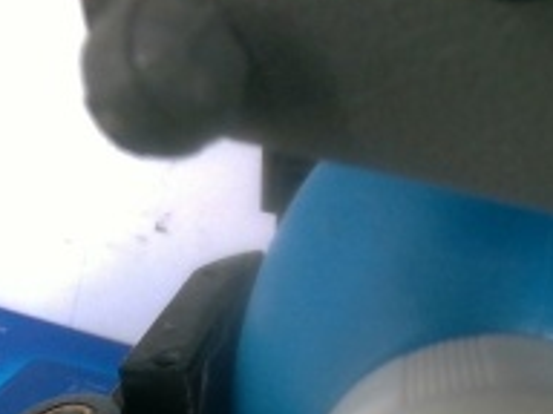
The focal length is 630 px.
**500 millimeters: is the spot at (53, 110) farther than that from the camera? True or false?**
False.

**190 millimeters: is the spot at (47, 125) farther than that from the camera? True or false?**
True.

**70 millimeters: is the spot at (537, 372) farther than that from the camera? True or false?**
False.

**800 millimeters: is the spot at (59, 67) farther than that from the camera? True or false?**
False.

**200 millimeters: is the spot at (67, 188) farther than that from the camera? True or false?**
True.

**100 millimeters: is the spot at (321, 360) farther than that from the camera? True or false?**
False.

